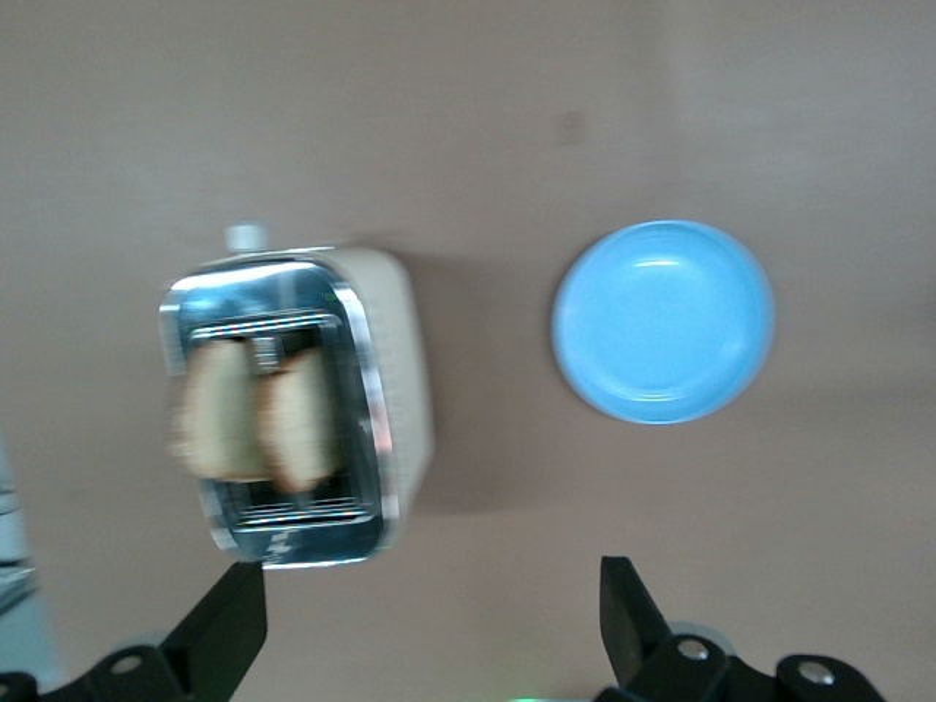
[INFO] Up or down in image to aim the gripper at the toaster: up
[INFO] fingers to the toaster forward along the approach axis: 30 cm
